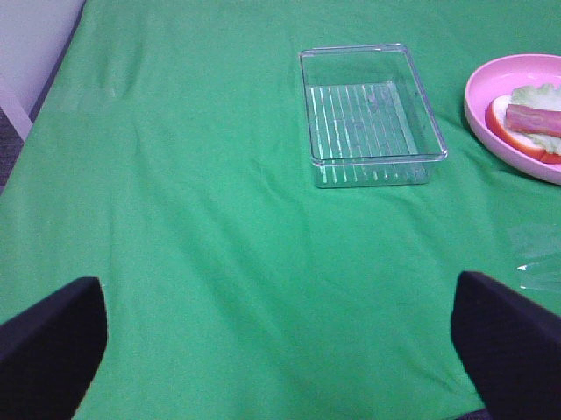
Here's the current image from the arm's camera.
In camera coordinates, the point at (212, 257) has a depth of 0.409 metres.
In camera coordinates, the point at (343, 322) has a depth of 0.367 metres.
In camera coordinates, the point at (66, 302) has a depth of 0.100 metres.
In camera coordinates, the point at (394, 388) has a depth of 0.334 metres.
In camera coordinates, the point at (70, 131) has a depth of 0.523 metres.
In camera coordinates, the point at (176, 170) has a depth of 0.480 metres.
The point at (521, 336) is at a depth of 0.092 metres.
